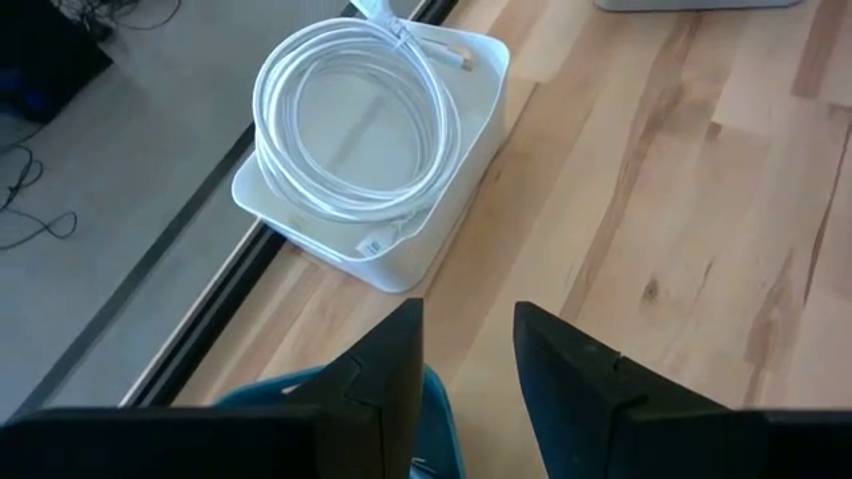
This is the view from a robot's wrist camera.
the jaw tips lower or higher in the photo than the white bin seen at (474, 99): lower
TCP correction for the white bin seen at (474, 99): 23 mm to the right / 47 mm up
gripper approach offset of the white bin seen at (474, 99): 256 mm
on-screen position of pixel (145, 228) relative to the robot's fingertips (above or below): above
